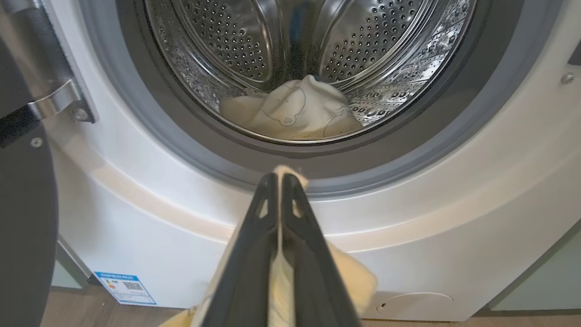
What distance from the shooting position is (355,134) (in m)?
0.347

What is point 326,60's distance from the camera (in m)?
0.546

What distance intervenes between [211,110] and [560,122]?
1.103 feet

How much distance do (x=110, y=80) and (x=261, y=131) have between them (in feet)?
0.666

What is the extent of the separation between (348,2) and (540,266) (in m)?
0.480

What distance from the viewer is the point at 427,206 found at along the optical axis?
315 millimetres

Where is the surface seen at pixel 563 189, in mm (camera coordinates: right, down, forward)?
(259, 25, 270)

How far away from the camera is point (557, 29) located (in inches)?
7.32

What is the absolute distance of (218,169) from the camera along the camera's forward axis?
0.286 meters

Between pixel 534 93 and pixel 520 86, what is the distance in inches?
0.54

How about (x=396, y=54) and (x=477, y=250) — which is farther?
(x=396, y=54)

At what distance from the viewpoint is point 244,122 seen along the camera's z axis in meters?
0.403

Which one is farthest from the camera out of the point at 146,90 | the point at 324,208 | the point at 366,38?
the point at 366,38

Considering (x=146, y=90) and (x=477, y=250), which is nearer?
(x=146, y=90)

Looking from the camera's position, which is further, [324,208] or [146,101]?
[324,208]

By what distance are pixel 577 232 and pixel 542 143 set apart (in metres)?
0.157

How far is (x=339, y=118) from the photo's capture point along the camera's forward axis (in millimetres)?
396

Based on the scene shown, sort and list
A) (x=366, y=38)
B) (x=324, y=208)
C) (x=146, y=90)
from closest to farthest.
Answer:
(x=146, y=90), (x=324, y=208), (x=366, y=38)

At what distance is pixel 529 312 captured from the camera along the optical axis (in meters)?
0.543

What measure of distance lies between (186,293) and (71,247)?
0.177m

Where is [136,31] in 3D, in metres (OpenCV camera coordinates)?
(-0.121, -0.103, 0.209)

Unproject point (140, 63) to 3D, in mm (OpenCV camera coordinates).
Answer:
(-121, -81, 218)

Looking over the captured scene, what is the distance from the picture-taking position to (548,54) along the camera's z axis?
0.198m
